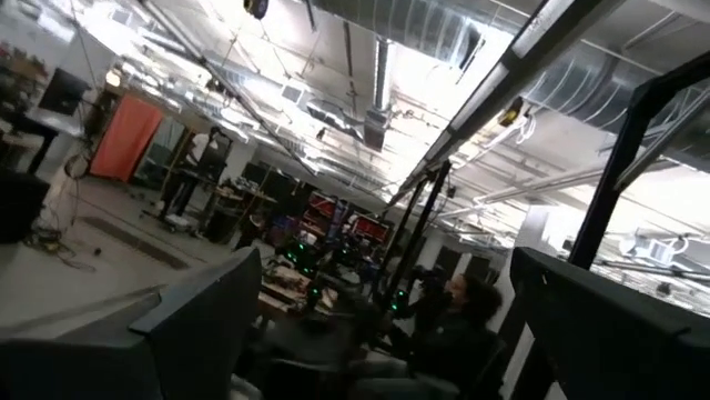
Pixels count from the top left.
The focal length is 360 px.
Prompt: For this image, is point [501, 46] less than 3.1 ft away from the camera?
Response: no

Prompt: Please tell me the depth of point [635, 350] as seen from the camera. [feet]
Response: 0.2 ft

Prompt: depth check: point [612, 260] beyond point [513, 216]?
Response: no

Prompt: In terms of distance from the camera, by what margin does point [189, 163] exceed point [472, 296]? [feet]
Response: 11.2 ft

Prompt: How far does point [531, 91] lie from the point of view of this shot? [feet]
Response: 7.8 ft

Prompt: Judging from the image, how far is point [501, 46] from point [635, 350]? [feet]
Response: 8.2 ft

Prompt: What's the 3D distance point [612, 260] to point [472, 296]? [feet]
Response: 11.5 ft

